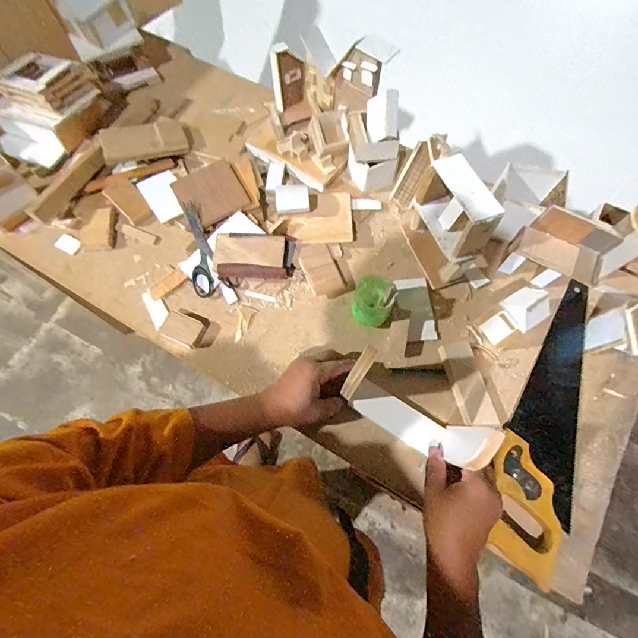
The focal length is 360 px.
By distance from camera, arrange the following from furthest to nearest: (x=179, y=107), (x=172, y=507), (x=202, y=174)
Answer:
1. (x=179, y=107)
2. (x=202, y=174)
3. (x=172, y=507)

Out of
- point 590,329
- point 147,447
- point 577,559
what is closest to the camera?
point 147,447

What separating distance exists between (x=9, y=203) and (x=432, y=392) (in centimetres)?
69.6

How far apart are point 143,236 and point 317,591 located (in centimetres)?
53.4

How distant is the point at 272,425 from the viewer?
427 mm

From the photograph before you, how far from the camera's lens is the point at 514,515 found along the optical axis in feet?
1.506

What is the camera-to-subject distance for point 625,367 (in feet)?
1.651

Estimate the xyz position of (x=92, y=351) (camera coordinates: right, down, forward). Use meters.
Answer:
(-0.805, 0.115, 1.287)

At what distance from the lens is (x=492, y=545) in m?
0.428

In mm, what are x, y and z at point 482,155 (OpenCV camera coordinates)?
(402, -404, 891)

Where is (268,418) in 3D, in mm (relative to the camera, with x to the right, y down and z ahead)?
(-60, 117, 424)

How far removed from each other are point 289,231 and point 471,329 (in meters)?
0.313

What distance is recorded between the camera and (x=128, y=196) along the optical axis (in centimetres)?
58.2

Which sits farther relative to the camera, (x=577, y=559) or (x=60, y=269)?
(x=60, y=269)

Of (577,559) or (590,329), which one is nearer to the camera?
(577,559)

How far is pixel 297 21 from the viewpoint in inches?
35.43

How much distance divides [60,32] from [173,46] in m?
0.193

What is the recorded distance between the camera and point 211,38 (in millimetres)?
1002

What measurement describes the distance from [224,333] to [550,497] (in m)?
0.467

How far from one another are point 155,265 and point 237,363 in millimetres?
210

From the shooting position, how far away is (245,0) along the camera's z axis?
3.081ft

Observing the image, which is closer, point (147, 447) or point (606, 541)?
point (147, 447)

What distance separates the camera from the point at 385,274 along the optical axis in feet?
1.860
